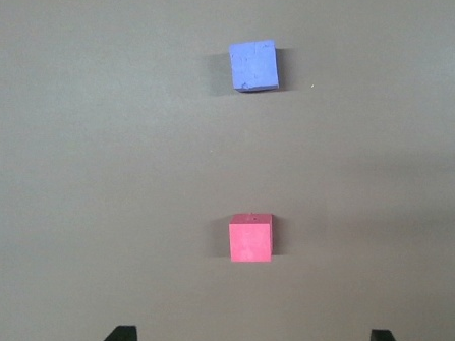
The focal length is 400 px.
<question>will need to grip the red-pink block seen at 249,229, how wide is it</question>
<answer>0.060 meters</answer>
